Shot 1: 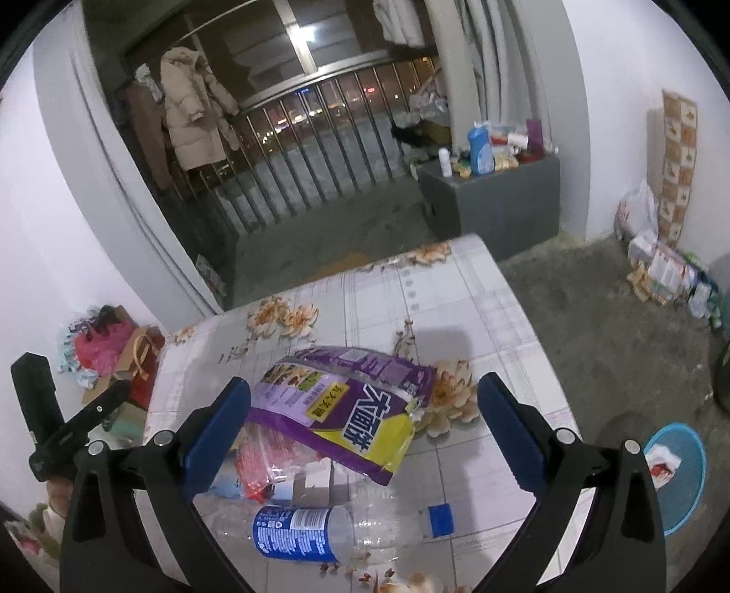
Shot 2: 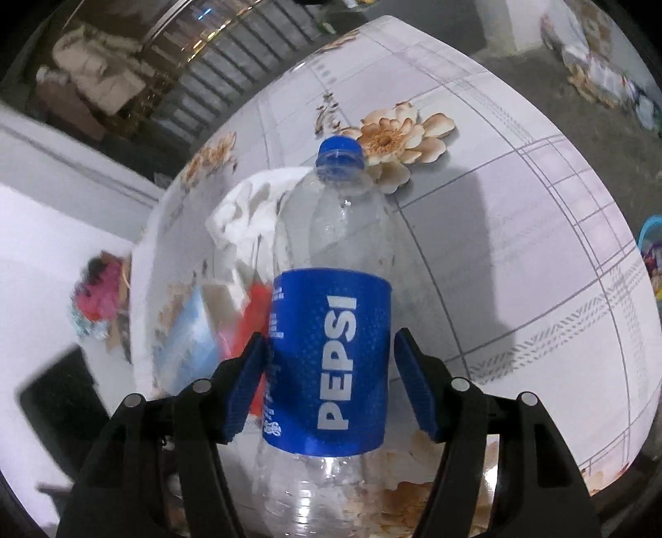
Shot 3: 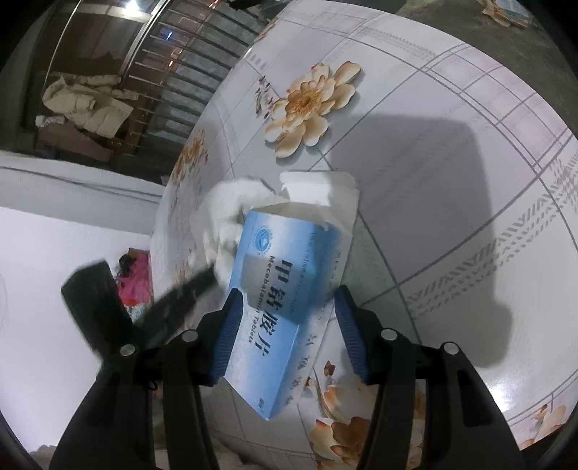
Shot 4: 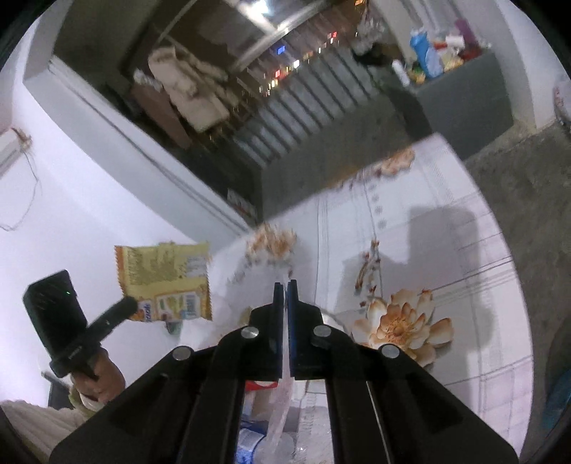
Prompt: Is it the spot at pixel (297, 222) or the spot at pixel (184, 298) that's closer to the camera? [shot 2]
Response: spot at pixel (297, 222)

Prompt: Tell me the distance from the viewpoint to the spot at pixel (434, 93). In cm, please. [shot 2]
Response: 17.8

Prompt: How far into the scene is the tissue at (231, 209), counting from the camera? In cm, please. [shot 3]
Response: 21.5

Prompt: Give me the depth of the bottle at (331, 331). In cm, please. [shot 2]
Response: 9.8

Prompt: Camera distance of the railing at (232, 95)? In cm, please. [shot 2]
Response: 176.7

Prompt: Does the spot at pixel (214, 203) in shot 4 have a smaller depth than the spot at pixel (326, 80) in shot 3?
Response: no

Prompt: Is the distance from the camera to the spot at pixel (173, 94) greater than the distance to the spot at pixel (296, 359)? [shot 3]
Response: yes

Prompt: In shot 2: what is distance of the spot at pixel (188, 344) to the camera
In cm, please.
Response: 20.1

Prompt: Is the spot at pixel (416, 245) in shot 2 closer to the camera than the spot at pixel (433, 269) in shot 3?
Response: no

